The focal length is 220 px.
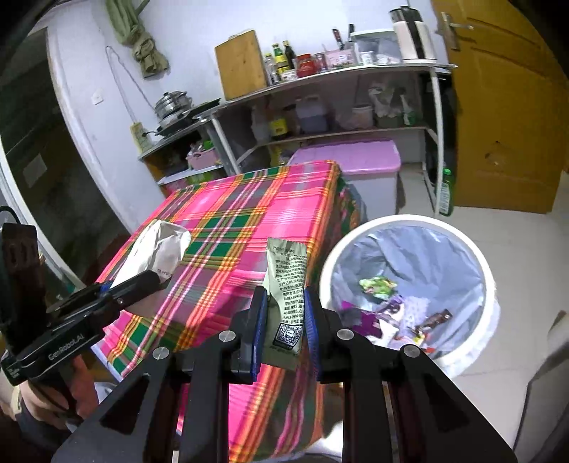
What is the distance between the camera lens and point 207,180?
1283 mm

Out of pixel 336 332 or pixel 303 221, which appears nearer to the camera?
pixel 336 332

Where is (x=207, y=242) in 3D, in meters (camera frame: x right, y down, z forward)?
(-0.145, 0.005, 0.401)

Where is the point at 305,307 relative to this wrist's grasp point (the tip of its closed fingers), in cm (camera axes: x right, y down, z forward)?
(1.0, -0.2, -2.0)

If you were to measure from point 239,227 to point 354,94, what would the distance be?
1122mm

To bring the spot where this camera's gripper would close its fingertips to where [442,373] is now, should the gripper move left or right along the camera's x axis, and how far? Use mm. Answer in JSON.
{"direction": "right", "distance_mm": 54}

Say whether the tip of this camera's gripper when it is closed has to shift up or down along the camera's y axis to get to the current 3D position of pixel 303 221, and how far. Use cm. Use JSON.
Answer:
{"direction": "up", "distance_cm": 6.5}

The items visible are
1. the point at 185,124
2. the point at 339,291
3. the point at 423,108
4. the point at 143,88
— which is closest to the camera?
the point at 339,291

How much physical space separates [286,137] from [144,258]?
121.0 cm

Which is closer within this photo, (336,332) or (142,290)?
(336,332)

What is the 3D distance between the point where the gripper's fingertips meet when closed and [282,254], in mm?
28

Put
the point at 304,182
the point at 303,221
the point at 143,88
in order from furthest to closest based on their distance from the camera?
1. the point at 143,88
2. the point at 304,182
3. the point at 303,221

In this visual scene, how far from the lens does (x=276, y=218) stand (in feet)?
1.25

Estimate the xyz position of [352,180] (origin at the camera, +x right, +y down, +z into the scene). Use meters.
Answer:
(0.287, -0.246, 0.852)

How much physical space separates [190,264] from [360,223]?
440mm

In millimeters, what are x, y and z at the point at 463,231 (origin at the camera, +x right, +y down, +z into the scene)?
(850, -37, 774)

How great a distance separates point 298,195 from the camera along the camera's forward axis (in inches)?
16.37

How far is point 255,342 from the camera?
0.252ft

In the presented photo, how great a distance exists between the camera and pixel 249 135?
1.22 m

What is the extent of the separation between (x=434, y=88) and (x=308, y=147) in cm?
78.0

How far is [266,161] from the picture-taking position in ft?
4.60

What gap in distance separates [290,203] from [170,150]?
1325 millimetres

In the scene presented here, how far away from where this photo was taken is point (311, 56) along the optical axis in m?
0.87

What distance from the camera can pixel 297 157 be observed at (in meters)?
1.09

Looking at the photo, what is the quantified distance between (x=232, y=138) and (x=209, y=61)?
0.72 meters

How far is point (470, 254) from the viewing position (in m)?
0.23

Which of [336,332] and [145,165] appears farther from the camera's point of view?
[145,165]
